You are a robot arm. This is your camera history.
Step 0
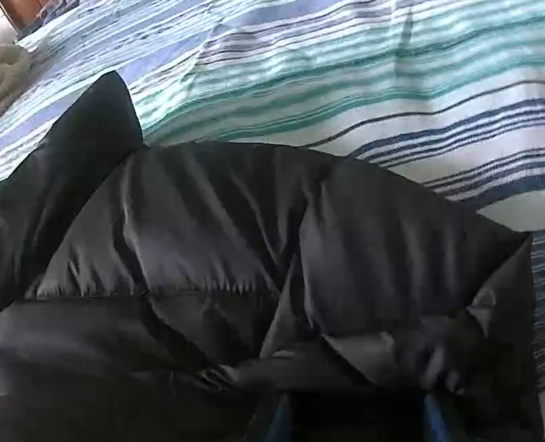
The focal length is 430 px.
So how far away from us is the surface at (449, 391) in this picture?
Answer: 9.2 cm
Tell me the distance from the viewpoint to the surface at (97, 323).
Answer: 13.4 cm
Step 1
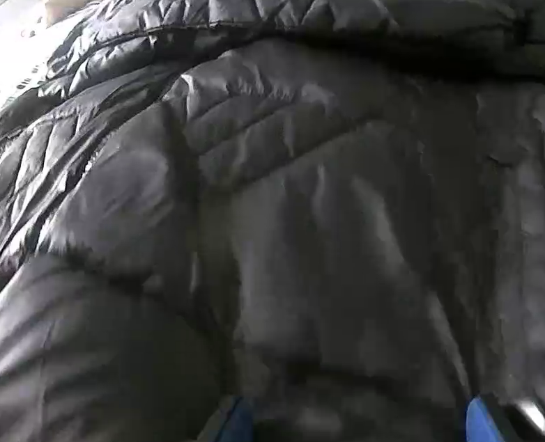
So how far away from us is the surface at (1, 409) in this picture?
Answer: 11.6 cm
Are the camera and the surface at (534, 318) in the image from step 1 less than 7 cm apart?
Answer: No
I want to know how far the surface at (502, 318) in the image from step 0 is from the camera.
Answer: 9.2 cm
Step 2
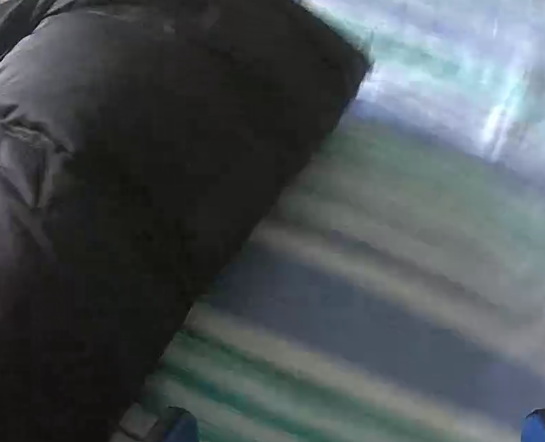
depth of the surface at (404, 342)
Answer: 23.7 cm
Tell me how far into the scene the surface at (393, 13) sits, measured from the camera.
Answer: 61.5 cm
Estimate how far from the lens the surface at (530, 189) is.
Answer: 35.4 cm
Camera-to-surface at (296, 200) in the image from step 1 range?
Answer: 15.0 cm
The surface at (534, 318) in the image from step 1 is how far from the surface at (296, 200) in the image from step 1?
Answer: 8.7 cm
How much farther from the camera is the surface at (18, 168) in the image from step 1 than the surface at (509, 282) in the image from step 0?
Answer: 16.0 cm
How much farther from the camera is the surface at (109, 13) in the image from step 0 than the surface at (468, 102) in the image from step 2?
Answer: 29.8 cm
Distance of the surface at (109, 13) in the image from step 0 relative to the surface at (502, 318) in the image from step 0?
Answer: 88.0 cm
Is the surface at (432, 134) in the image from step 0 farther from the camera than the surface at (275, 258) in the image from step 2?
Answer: No
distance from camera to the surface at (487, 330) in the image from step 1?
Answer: 10.7 cm
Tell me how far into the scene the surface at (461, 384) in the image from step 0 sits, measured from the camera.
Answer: 9.1 cm
